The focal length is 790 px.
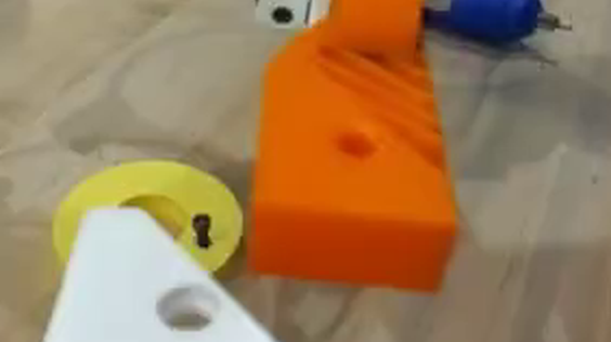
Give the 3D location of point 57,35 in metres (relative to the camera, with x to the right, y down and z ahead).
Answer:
(-0.165, -0.090, 0.517)

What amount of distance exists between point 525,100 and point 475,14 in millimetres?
73

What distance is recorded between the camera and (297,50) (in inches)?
6.98

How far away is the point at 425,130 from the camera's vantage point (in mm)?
161

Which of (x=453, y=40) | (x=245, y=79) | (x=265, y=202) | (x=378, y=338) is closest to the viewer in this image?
(x=265, y=202)

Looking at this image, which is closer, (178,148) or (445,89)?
(178,148)

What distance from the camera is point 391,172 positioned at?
0.148m

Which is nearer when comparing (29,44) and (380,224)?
(380,224)

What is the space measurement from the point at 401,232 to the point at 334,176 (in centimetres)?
1.6

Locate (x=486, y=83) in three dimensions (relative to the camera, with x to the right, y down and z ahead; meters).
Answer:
(0.120, -0.059, 0.523)

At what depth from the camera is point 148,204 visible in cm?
38.7

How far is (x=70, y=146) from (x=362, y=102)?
0.303 metres

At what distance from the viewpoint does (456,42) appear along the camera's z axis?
56.0 centimetres

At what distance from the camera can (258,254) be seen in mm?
144

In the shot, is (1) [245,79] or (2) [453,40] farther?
(2) [453,40]

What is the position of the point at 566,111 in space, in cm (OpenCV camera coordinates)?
(16.7, -3.9, 50.7)

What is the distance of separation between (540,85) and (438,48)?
0.074 m

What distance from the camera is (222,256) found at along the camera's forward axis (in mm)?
360

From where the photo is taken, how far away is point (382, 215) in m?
0.139

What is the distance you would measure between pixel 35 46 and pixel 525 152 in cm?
31.5

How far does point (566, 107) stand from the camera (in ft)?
1.669

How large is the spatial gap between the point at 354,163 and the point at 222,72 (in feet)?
1.194

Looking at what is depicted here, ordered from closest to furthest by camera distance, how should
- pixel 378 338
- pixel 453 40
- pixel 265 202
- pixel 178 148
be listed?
pixel 265 202, pixel 378 338, pixel 178 148, pixel 453 40
